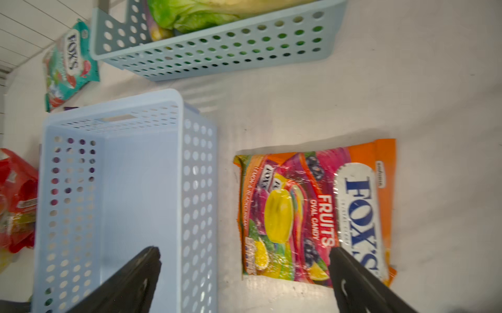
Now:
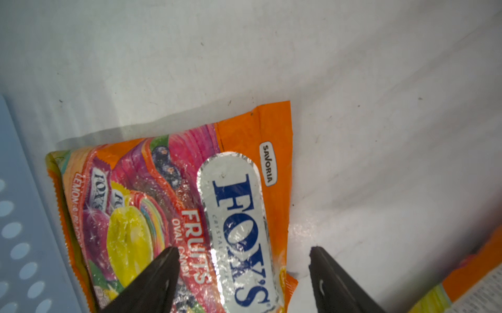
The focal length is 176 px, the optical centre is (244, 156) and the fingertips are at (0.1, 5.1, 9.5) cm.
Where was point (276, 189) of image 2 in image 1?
[384, 191]
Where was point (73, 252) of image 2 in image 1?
[240, 212]
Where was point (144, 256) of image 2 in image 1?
[287, 221]
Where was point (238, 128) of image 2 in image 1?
[363, 150]
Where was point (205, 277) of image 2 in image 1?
[329, 241]
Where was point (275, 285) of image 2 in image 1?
[383, 258]
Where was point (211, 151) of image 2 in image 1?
[345, 161]
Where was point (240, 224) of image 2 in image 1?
[360, 206]
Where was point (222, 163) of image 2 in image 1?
[353, 168]
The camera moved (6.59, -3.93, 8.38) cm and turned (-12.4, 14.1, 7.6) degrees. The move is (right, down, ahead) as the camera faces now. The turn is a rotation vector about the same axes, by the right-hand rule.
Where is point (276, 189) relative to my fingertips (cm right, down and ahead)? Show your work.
In image 1: (384, 191)
Lens distortion: small
Without the rotation = (384, 191) rotated by (12.4, -14.1, -7.6) degrees = (324, 137)
Disparity in y = 137 - 189 = -52 px
Pixels from centre = 137 - 156 = -19 px
Depth = (focal length * move down - pixels from centre * move ahead) / disparity = (176 * (-3.93) - (-19) * 8.38) / (-52) = (-691.68 - (-159.22)) / (-52) = -532.46 / (-52) = 10.2 cm
Right of the camera = (x - centre x) * depth / focal length = (276 - 244) * 10.2 / 176 = 1.9 cm
Down from the camera = (y - centre y) * depth / focal length = (189 - 156) * 10.2 / 176 = 1.9 cm
Offset = (right, down, depth) - fingertips = (1.9, 1.9, 10.2) - (0.1, 5.1, 9.5) = (1.8, -3.2, 0.7) cm
Between the fingers? no
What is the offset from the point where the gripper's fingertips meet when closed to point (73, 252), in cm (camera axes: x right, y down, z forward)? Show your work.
In image 1: (240, 212)
Lens distortion: small
Without the rotation = (240, 212) rotated by (12.4, -14.1, -7.6) degrees = (202, 176)
Disparity in x = 202 - 73 = 129 px
Pixels from centre = 202 - 244 = -42 px
Depth = (focal length * move right - pixels from centre * move ahead) / disparity = (176 * 6.59 - (-42) * 8.38) / 129 = (1159.84 - (-351.96)) / 129 = 1511.8 / 129 = 11.7 cm
Right of the camera ≈ -11.4 cm
Down from the camera ≈ 6.0 cm
Offset = (right, down, depth) - fingertips = (-11.4, 6.0, 11.7) - (0.1, 5.1, 9.5) = (-11.5, 0.9, 2.2) cm
Between the fingers? no
